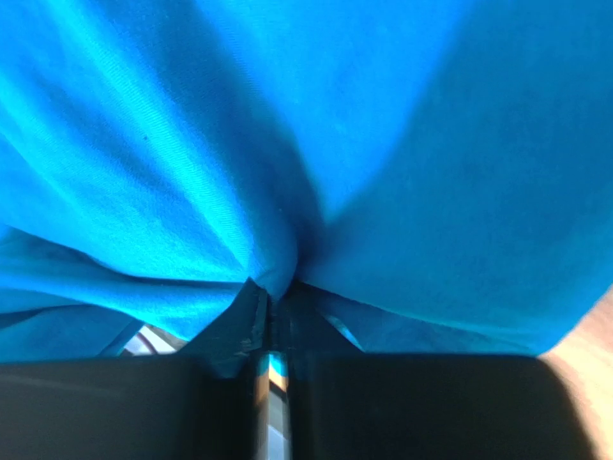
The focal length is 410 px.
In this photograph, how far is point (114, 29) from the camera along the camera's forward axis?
107mm

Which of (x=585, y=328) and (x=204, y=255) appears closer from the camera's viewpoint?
(x=585, y=328)

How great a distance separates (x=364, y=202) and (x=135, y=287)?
105mm

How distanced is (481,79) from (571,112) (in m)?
0.02

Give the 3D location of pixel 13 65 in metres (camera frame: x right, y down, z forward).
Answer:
(-0.101, -0.057, 0.134)

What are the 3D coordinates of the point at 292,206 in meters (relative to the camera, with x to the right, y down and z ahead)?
(-0.004, -0.007, 0.122)

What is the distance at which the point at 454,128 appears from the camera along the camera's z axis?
0.09 m

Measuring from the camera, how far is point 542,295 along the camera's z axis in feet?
0.33

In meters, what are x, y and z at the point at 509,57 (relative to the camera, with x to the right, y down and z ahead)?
(0.036, -0.030, 0.074)

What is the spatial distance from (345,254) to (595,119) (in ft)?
0.22

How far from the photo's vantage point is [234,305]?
0.10 metres

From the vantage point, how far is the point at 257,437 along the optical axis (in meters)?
0.06

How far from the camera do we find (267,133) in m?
0.11

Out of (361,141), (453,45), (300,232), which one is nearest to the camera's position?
(453,45)

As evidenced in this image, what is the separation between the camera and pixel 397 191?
0.10 m

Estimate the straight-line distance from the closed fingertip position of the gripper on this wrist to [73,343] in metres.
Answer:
0.12

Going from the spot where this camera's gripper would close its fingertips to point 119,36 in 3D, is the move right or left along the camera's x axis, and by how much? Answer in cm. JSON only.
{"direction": "left", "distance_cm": 4.0}

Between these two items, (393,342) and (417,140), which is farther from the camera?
(393,342)

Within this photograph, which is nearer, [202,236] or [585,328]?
[585,328]

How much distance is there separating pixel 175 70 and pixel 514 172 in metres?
0.09

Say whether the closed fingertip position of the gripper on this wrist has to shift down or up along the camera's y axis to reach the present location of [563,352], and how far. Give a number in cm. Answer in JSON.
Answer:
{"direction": "down", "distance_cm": 1.8}

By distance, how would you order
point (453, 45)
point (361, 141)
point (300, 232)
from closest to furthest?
1. point (453, 45)
2. point (361, 141)
3. point (300, 232)

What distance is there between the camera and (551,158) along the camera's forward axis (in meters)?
0.08

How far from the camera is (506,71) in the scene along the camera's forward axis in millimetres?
76

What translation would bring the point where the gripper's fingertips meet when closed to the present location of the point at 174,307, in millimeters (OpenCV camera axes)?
(-41, 14, 9)

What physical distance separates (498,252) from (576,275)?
0.053 ft
